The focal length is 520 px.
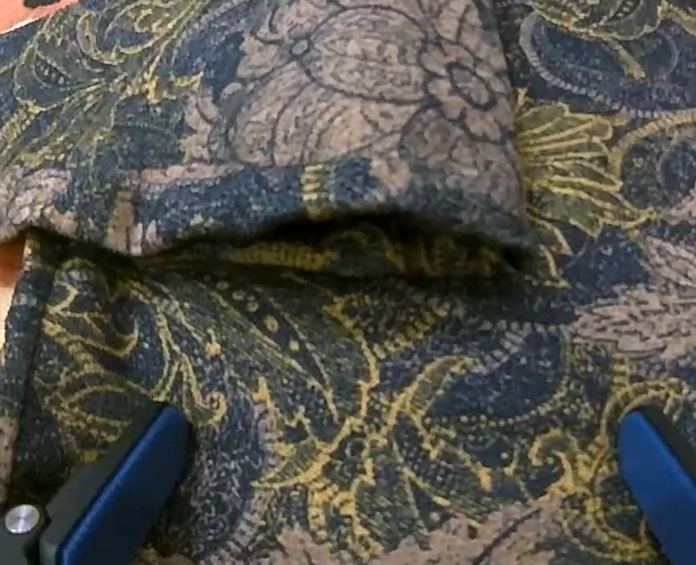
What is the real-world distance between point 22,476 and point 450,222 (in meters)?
0.106

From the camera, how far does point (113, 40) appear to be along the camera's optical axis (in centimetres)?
16.0

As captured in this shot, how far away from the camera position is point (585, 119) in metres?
0.145

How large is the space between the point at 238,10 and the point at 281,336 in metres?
0.108

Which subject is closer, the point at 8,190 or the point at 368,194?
the point at 368,194

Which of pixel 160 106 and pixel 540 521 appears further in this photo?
pixel 160 106

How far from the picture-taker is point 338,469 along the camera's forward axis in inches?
3.89

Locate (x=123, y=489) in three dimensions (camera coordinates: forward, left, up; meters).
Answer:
(0.083, 0.042, -0.038)

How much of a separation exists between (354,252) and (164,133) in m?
0.067

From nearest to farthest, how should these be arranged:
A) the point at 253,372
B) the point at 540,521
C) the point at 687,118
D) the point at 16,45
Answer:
1. the point at 540,521
2. the point at 253,372
3. the point at 687,118
4. the point at 16,45

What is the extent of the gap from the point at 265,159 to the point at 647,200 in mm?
104

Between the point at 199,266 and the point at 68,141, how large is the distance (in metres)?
0.063

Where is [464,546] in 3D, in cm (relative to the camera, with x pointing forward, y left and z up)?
(8.7, -2.1, -5.0)

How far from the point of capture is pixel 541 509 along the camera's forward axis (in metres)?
0.088

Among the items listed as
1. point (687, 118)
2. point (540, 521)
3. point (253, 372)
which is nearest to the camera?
point (540, 521)

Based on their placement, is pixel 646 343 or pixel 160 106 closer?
pixel 646 343

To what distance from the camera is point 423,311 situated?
0.115 m

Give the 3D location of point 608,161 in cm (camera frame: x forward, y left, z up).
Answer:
(13.5, -7.6, 3.5)

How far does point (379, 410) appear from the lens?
0.104 metres

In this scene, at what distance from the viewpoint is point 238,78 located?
13.5cm

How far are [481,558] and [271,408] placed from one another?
2.07 inches

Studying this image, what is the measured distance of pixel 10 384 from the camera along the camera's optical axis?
0.323 ft

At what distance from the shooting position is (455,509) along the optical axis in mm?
91
